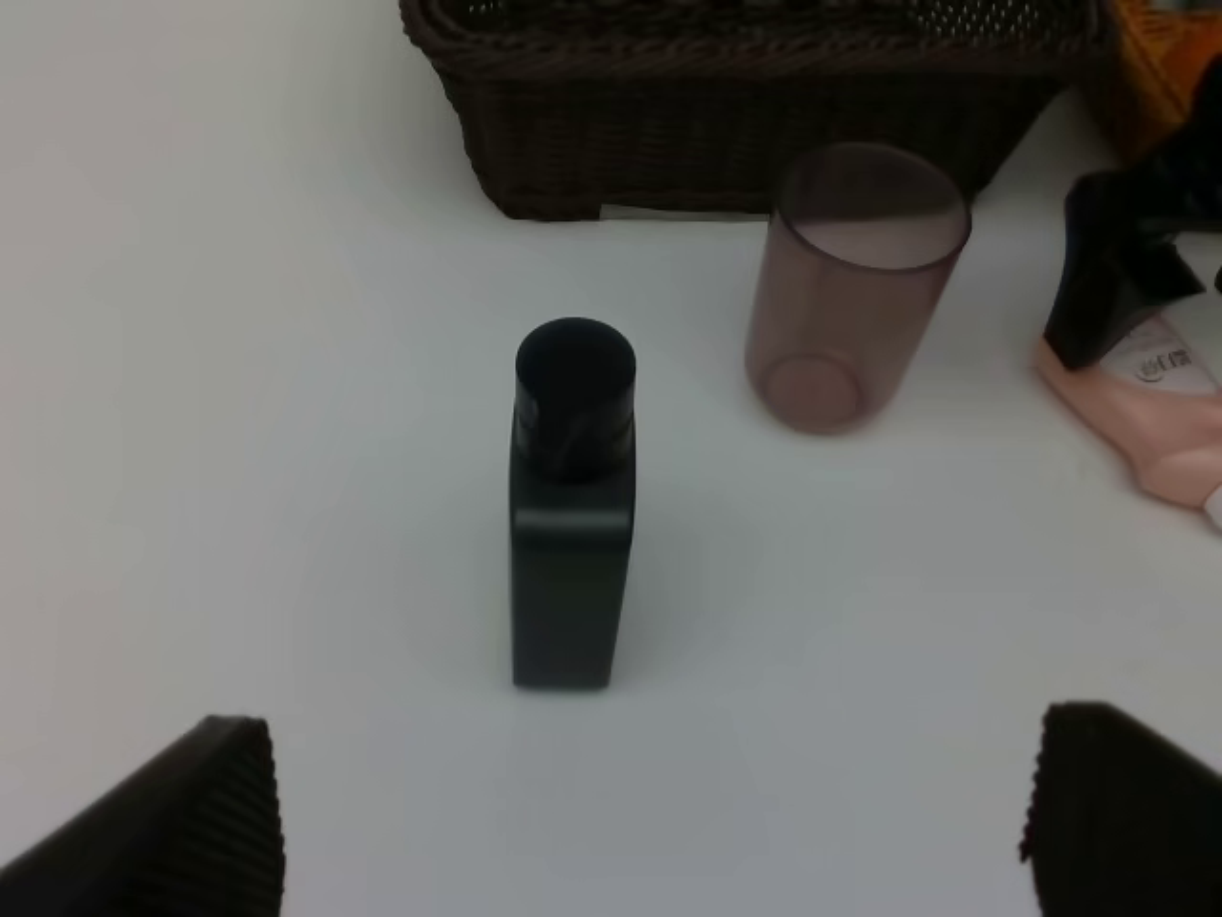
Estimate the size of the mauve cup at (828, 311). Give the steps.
True span: about 11.3 cm
Edges: (779, 418), (902, 151)
Apparent span = sqrt((902 - 779)^2 + (418 - 151)^2) = 294 px
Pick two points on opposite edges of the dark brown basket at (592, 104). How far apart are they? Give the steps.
True span: about 24.1 cm
Edges: (457, 109), (1041, 109)
Apparent span = 1041 - 457 = 584 px
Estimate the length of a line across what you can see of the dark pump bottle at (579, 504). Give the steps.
True span: about 3.2 cm
Edges: (510, 504), (632, 504)
Apparent span = 632 - 510 = 122 px
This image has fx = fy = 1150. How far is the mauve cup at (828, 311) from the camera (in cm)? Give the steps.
Distance from the camera = focal length * true span / apparent span = 1150 * 11.3 / 294 = 44.2 cm
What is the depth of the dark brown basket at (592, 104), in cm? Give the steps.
Distance from the camera = focal length * true span / apparent span = 1150 * 24.1 / 584 = 47.5 cm
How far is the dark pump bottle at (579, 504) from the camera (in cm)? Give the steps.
Distance from the camera = focal length * true span / apparent span = 1150 * 3.2 / 122 = 30.2 cm
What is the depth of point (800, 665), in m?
0.410
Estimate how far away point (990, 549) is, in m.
0.445
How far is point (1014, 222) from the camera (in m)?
0.560
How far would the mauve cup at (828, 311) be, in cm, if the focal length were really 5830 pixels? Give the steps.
Distance from the camera = focal length * true span / apparent span = 5830 * 11.3 / 294 = 224.1 cm
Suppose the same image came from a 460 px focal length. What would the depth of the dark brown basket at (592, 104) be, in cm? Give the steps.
Distance from the camera = focal length * true span / apparent span = 460 * 24.1 / 584 = 19.0 cm
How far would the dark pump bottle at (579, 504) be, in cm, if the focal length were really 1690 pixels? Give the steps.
Distance from the camera = focal length * true span / apparent span = 1690 * 3.2 / 122 = 44.3 cm
